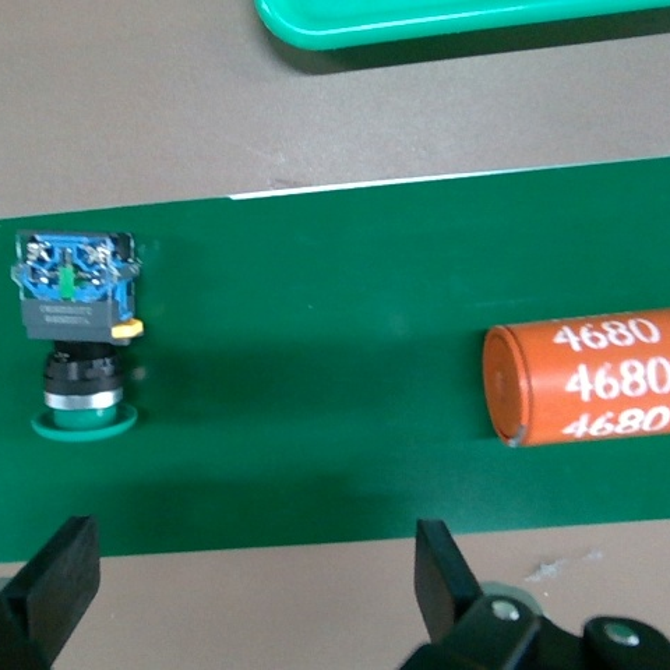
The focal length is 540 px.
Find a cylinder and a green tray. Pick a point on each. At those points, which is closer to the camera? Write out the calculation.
Cylinder: at (659, 370), depth ≈ 17.6 cm
Green tray: at (309, 24), depth ≈ 24.8 cm
Compare the depths: 17.6 < 24.8
Closer to the camera: cylinder
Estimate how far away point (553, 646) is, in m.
0.101
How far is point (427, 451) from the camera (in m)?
0.224
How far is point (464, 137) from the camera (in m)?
0.272
